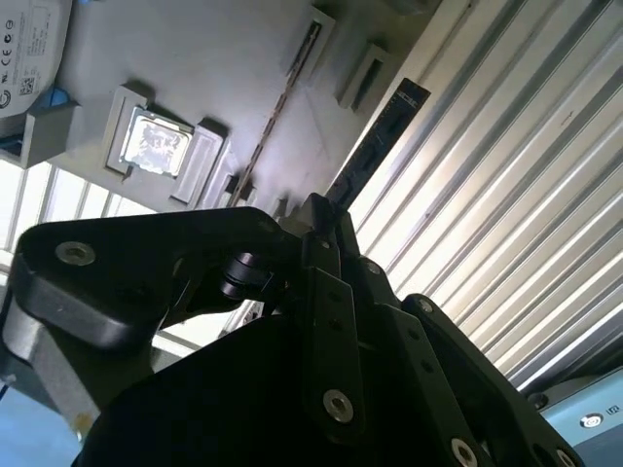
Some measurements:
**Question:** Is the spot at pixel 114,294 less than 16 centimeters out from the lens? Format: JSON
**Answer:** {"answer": true}

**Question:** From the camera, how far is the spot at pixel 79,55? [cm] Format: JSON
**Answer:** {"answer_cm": 21.4}

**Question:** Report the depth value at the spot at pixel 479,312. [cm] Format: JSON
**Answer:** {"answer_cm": 30.6}

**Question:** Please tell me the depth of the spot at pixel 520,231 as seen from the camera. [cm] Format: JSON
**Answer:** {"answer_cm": 27.2}

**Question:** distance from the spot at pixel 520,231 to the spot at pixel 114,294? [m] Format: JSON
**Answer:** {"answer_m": 0.275}

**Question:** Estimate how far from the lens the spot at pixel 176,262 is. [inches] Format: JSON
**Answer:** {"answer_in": 3.3}

